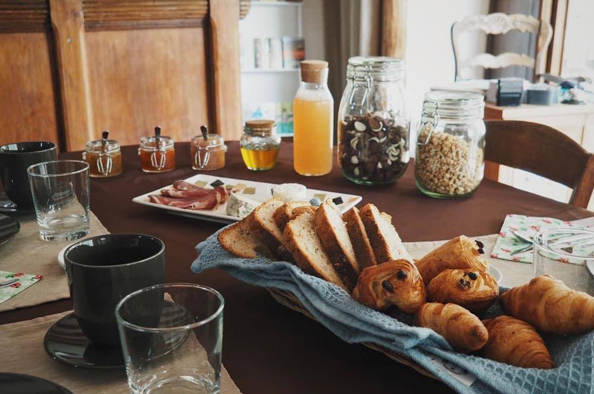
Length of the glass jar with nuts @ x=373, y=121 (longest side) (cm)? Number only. 20.3
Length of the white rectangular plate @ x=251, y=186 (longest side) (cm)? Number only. 34.9
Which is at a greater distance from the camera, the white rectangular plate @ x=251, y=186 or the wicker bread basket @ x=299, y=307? white rectangular plate
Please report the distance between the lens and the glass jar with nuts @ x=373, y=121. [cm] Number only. 147.1
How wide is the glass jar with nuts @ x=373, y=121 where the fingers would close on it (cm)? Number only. 11.5
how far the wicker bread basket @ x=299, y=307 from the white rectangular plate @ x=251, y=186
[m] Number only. 0.479
